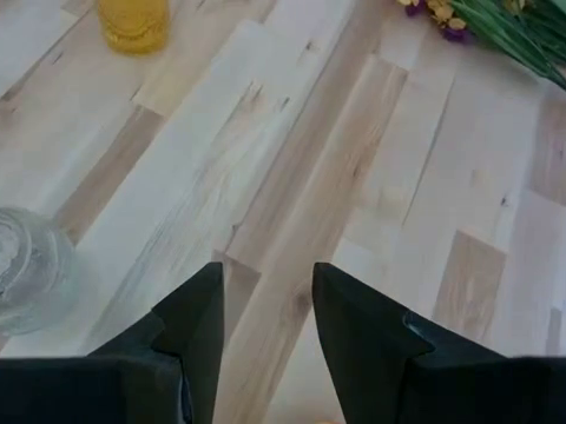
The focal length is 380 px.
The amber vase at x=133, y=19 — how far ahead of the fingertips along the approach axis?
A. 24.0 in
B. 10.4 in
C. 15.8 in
B.

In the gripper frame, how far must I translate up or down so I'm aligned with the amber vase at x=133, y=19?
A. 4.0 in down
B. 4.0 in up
B.

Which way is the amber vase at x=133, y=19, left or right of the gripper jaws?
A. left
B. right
A.

